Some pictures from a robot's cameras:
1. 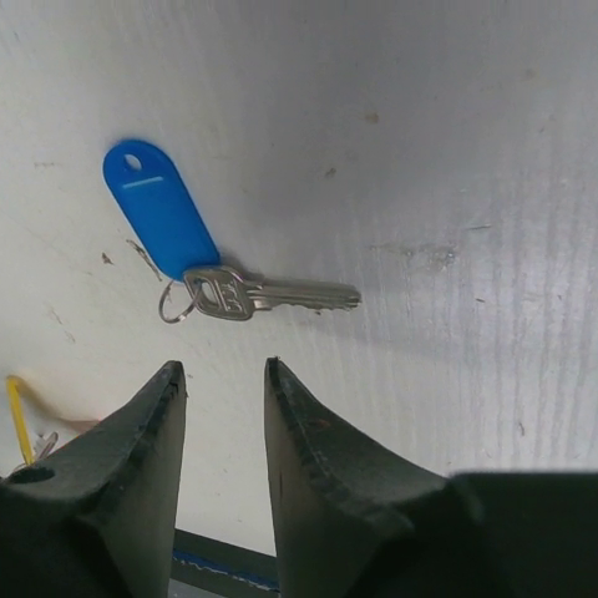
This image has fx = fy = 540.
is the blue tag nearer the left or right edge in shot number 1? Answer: left
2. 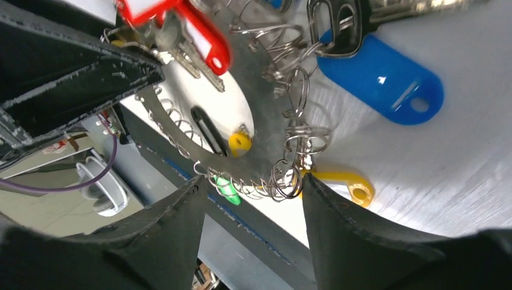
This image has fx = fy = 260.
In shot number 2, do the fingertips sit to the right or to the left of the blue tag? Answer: left
